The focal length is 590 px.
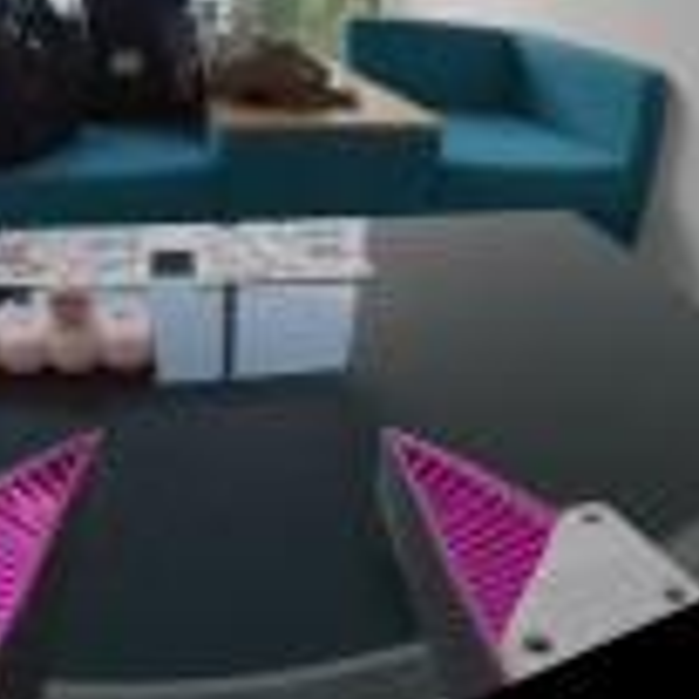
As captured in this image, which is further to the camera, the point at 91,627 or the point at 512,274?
the point at 512,274

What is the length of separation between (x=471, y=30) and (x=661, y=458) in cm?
165.2

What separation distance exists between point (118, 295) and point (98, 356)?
0.438 ft

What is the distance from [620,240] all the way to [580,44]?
595 millimetres

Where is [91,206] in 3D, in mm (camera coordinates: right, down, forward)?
(-478, -256, 1008)

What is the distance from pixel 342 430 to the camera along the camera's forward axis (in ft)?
1.61

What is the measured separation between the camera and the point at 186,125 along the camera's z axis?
128.8cm

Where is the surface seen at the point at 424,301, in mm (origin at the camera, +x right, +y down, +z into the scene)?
(86, -52, 676)

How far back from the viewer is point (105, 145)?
44.17 inches

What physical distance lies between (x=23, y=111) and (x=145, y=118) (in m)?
0.40

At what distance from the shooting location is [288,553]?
1.259 ft

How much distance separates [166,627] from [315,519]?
0.434 feet

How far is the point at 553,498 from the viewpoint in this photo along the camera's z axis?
1.453 feet

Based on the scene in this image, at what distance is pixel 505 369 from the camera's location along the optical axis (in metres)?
0.58

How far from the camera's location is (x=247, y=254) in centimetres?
72.1

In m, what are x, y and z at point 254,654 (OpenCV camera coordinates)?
(-0.045, 0.186, 0.316)

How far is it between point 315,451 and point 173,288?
11.16 inches

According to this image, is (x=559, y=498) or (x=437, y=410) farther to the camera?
(x=437, y=410)

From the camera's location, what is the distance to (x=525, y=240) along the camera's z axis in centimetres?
84.3

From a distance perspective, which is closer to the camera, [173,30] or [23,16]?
[23,16]

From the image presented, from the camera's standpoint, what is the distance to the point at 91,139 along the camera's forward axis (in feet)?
3.80

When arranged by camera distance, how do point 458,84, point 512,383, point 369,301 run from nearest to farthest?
point 512,383 → point 369,301 → point 458,84

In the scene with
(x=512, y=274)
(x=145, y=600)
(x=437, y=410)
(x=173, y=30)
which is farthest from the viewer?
(x=173, y=30)
